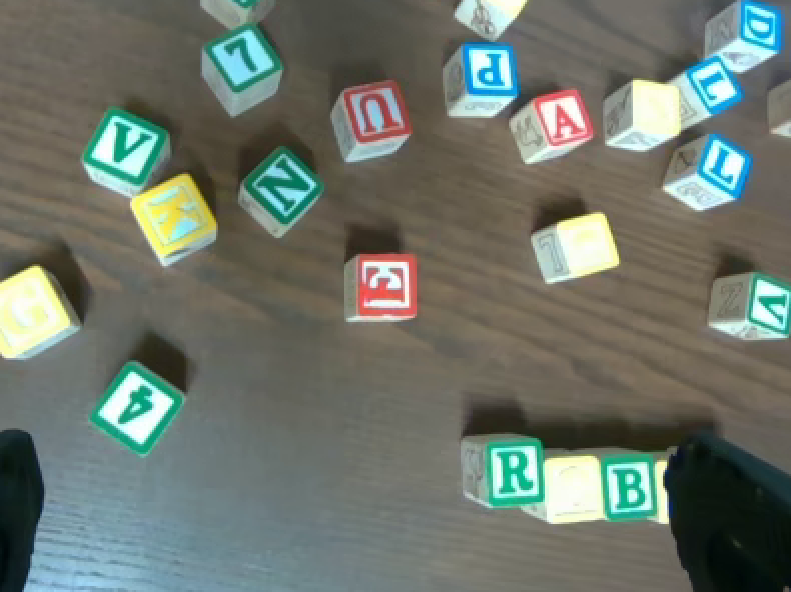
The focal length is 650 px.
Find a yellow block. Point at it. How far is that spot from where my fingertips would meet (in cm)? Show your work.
Where the fingertips would meet: pixel (342, 468), depth ≈ 9.5 cm
Yellow block: pixel (21, 307), depth ≈ 27.5 cm
Forward = object depth - fingertip depth = 27.5 - 9.5 = 18.0 cm
Right of the fingertips ≈ -13.8 cm
Down from the fingertips ≈ -0.5 cm
Total distance = √(forward² + right² + down²) = √(18.0² + (-13.8)² + (-0.5)²) = 22.7 cm
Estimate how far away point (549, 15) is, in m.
0.40
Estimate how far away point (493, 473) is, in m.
0.31
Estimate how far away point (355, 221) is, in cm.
34.6
